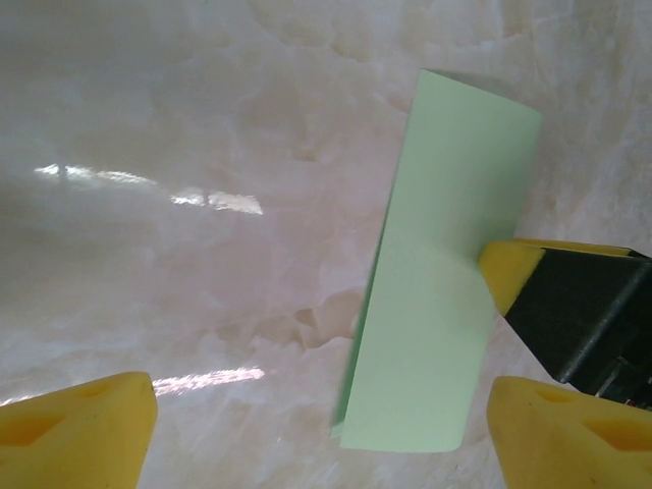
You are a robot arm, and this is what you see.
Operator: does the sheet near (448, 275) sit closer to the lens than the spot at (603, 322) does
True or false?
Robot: false
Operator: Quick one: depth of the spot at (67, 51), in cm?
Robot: 10.7 cm
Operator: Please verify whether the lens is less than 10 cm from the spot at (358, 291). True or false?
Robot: false
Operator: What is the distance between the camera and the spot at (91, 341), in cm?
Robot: 12.8 cm
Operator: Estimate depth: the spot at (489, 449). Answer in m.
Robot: 0.336 m
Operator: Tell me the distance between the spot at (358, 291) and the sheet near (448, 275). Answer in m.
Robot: 0.072 m
